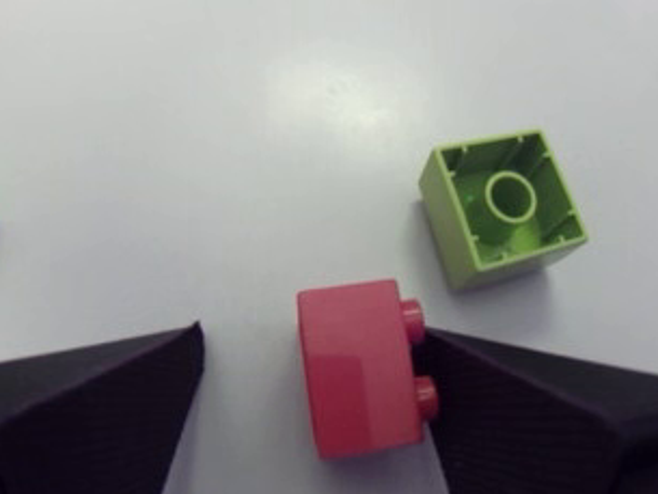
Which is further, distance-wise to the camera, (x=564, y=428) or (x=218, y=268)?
(x=218, y=268)

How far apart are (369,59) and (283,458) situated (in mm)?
119

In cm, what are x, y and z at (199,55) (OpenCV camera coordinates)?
(-4.2, -6.2, 14.6)

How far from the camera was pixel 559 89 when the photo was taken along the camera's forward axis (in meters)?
0.148

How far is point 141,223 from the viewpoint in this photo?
12.6 cm

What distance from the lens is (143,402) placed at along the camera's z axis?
0.260 feet

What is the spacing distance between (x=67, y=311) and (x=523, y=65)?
162 millimetres

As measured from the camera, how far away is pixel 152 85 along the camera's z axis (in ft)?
0.463

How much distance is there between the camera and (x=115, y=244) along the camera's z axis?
124 millimetres

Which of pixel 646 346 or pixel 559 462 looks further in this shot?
pixel 646 346

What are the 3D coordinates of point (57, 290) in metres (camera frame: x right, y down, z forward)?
(-0.074, 0.013, 0.119)

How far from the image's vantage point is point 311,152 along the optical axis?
0.135 m

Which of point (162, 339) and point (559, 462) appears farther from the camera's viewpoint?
point (162, 339)

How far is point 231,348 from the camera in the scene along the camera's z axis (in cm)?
11.7

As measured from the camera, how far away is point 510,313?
123 mm

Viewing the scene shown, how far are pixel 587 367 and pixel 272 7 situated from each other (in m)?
0.146

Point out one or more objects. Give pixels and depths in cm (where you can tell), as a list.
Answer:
- lime brick (503, 210)
- red brick (359, 365): 8.6 cm

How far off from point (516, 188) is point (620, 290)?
0.050 metres
